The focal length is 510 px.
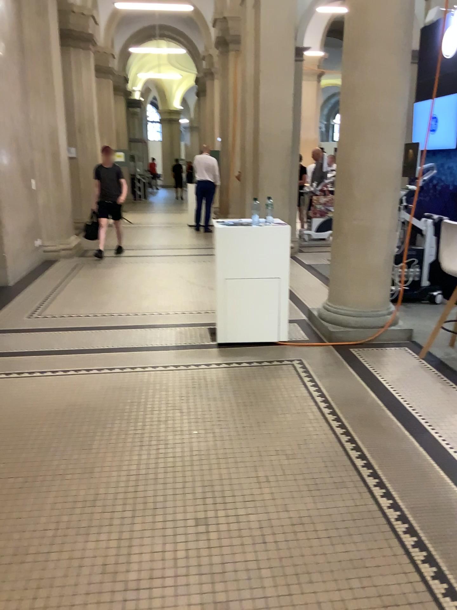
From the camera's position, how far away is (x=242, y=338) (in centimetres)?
418

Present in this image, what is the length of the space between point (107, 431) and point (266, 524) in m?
1.12

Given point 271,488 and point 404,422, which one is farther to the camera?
point 404,422

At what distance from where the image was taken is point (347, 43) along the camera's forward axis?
3820mm

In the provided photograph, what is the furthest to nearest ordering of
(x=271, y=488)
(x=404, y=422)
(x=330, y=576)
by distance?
(x=404, y=422) → (x=271, y=488) → (x=330, y=576)

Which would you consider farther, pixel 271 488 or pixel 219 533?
pixel 271 488

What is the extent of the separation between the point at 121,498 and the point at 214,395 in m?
1.12

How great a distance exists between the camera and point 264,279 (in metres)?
4.09

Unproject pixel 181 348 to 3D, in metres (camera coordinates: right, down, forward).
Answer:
(-0.37, 0.40, 4.08)

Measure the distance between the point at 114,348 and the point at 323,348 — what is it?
169 centimetres

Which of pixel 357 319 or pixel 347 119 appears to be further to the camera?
pixel 357 319

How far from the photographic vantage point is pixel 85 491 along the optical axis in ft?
7.61

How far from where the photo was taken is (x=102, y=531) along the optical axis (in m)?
2.07

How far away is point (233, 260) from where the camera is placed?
159 inches

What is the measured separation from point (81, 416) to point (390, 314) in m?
2.77

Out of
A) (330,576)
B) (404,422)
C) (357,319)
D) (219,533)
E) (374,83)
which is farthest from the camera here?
(357,319)

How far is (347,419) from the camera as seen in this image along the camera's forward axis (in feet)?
9.78

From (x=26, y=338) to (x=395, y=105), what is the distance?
11.5ft

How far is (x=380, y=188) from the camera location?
4.06 m

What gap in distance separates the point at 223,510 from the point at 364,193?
282 cm

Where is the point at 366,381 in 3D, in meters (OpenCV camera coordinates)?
(0.96, 0.57, 3.51)

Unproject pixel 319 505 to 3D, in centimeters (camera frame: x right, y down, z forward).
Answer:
(40, 90, 222)

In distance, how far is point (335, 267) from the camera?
14.4 feet
